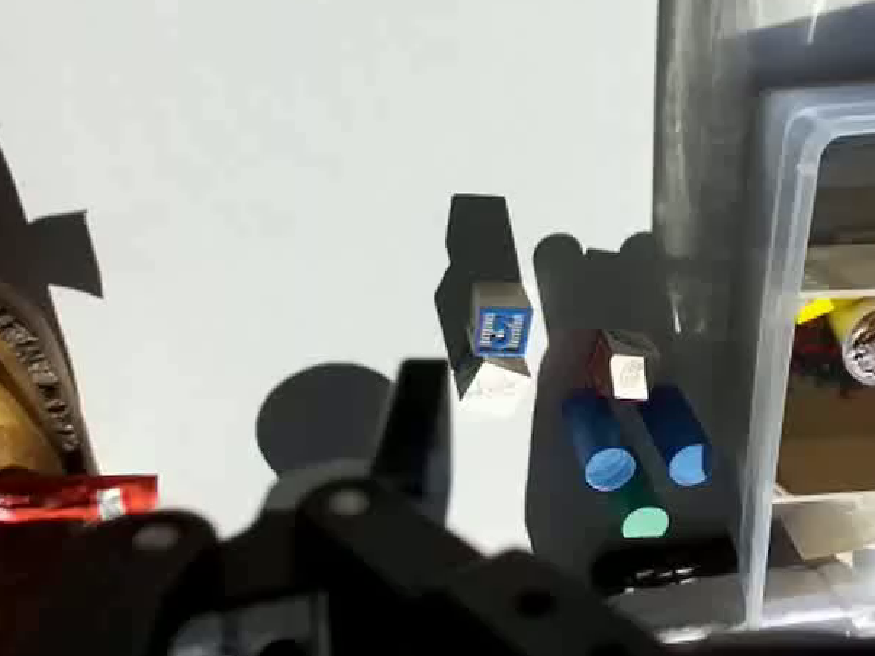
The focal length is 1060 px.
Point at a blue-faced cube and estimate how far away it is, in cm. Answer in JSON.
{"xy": [498, 299], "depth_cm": 57.0}
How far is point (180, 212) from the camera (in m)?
0.53
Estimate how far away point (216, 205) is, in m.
0.53
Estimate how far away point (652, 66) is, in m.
0.54
